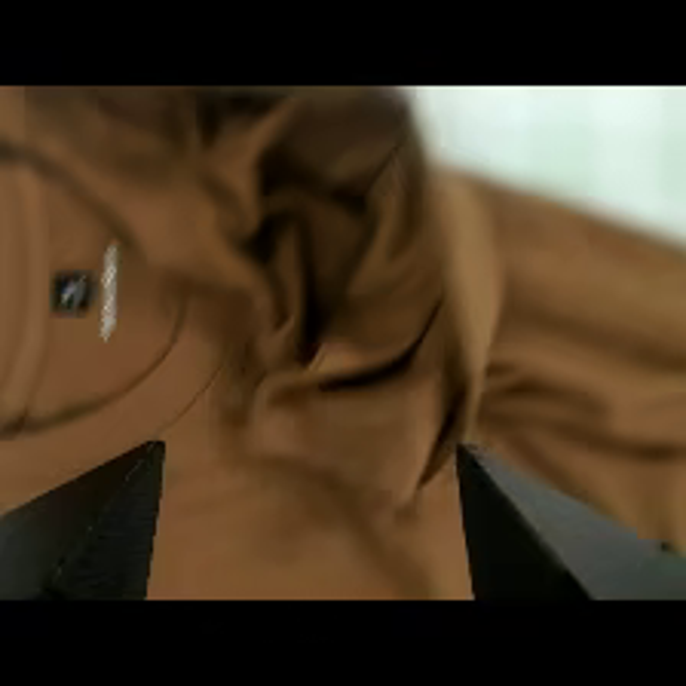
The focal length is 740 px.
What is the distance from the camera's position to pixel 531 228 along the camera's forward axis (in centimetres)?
35.3

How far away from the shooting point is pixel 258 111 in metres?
0.314

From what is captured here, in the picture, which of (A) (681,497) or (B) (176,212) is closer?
(B) (176,212)

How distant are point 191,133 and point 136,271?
6.2cm

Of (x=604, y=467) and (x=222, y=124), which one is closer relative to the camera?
(x=222, y=124)

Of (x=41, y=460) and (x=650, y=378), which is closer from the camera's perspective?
(x=41, y=460)

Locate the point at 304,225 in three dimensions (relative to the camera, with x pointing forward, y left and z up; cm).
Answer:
(32.5, 0.7, 5.7)

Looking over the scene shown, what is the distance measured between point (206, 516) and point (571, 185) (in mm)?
234

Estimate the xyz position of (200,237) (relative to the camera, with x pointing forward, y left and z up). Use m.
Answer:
(0.313, 0.051, 0.050)

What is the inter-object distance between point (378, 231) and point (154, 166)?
101 millimetres

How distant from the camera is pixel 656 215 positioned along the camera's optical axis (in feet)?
1.221

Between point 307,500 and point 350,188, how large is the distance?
0.143m

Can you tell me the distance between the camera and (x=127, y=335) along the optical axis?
0.310 metres

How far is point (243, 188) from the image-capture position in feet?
1.031

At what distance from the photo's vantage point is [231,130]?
0.312 m

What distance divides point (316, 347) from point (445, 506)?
0.102 m

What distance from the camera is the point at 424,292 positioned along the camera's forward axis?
336 mm

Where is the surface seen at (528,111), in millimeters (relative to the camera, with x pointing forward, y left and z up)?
(349, -99, 116)

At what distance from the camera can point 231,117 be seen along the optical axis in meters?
0.312

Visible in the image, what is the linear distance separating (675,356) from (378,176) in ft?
0.607

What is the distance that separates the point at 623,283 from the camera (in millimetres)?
369
